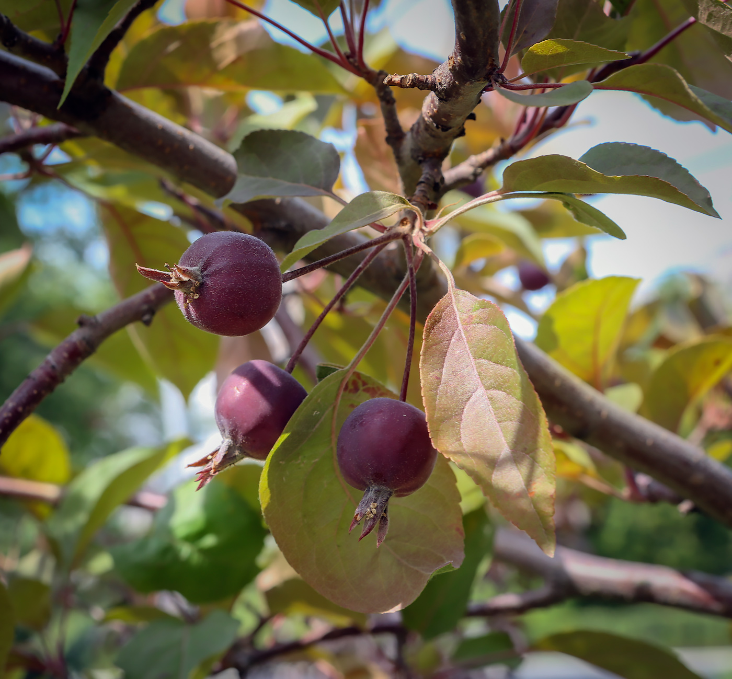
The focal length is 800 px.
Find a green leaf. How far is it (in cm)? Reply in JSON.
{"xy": [488, 410], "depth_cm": 15.9}
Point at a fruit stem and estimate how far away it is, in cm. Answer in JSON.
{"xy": [412, 312], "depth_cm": 18.6}
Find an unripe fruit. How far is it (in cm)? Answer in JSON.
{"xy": [384, 457], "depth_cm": 16.1}
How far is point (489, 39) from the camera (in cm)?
16.5
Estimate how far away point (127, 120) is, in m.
0.237
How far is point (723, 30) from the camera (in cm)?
16.4
